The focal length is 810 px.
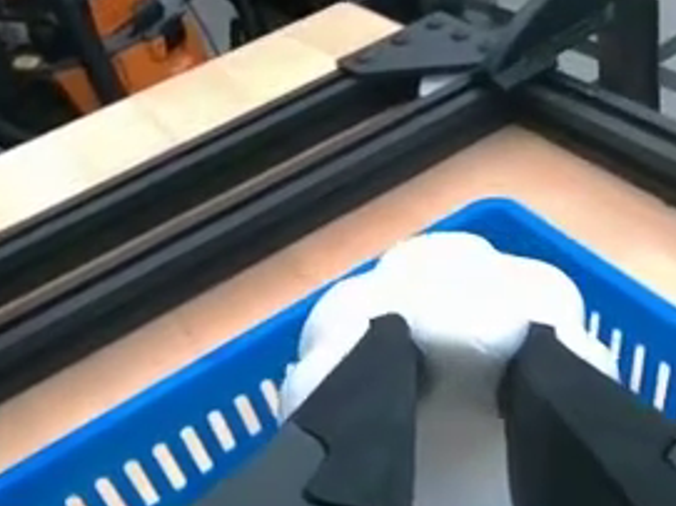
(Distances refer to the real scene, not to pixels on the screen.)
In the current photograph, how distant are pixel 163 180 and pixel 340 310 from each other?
217 mm

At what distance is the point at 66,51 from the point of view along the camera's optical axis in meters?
1.662

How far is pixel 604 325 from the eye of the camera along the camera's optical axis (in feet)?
0.598

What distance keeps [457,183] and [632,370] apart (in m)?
0.145

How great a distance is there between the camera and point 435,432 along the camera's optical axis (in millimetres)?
115

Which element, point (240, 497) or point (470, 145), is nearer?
point (240, 497)

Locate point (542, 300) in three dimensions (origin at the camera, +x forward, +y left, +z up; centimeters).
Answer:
(12.9, -3.3, -0.8)

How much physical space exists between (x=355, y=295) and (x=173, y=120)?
0.305 metres

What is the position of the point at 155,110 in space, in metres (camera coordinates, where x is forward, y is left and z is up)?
(0.427, 0.094, 0.075)

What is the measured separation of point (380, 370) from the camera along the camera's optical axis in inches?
3.48

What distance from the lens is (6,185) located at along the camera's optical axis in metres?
0.404

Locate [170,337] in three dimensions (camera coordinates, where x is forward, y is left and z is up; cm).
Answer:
(28.5, 5.7, -2.9)

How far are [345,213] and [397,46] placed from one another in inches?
3.83

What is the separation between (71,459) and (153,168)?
0.178 metres

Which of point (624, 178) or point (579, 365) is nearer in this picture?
point (579, 365)

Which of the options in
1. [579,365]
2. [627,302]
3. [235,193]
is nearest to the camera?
[579,365]

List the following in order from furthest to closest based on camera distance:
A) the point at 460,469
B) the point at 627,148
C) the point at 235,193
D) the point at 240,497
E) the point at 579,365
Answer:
the point at 235,193, the point at 627,148, the point at 460,469, the point at 579,365, the point at 240,497

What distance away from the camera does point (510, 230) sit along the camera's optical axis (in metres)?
0.202

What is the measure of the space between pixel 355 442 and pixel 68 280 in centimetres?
24.3

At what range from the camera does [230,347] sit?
0.188 meters

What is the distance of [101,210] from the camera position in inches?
12.73

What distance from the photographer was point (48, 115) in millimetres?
1719
